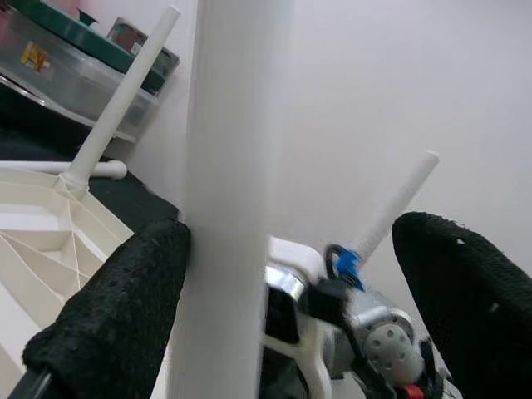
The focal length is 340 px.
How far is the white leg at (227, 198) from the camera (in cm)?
10.5
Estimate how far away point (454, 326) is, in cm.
7.4
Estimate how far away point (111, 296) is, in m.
0.06
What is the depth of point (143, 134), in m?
0.97
